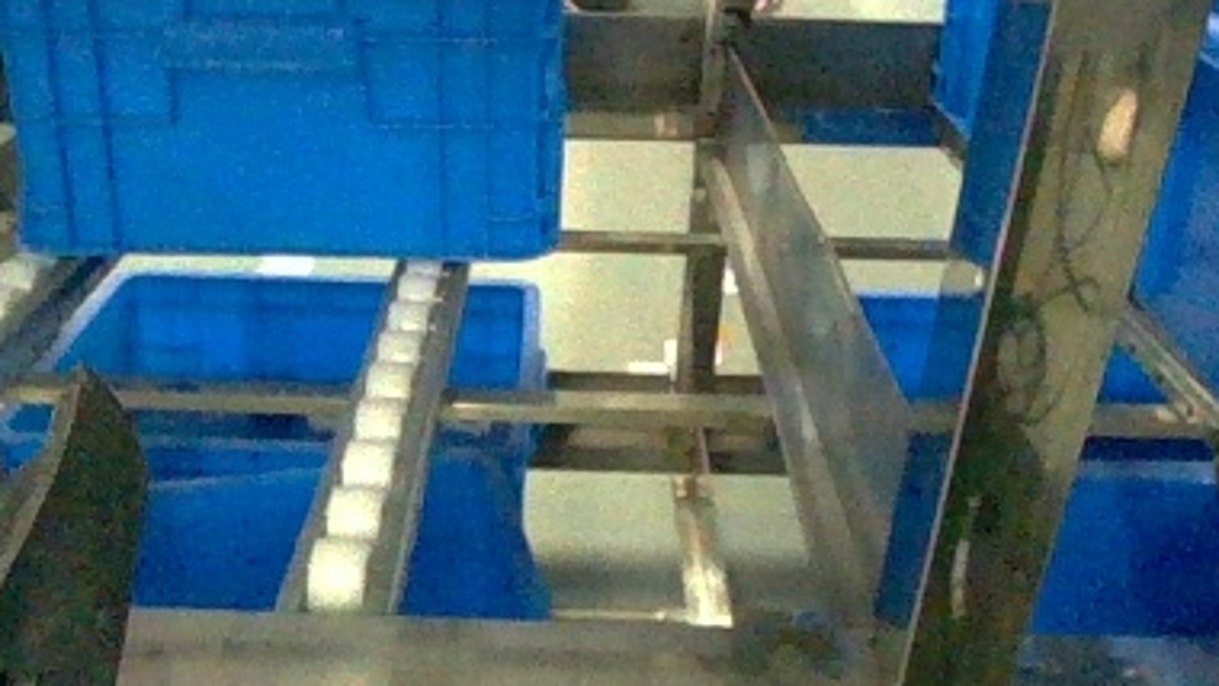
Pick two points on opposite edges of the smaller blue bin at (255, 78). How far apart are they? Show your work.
Actual size ≈ 31.0 cm
Edge pixels: (4, 78), (566, 78)
Size in the image = 566 - 4 = 562 px
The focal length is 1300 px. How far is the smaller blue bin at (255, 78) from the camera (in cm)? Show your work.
Depth = focal length × actual size / size in the image = 1300 × 31.0 / 562 = 71.7 cm
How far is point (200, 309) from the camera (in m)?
1.29
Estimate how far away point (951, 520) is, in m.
0.39
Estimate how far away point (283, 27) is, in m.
0.69
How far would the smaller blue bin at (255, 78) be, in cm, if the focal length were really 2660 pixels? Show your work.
Depth = focal length × actual size / size in the image = 2660 × 31.0 / 562 = 146.7 cm
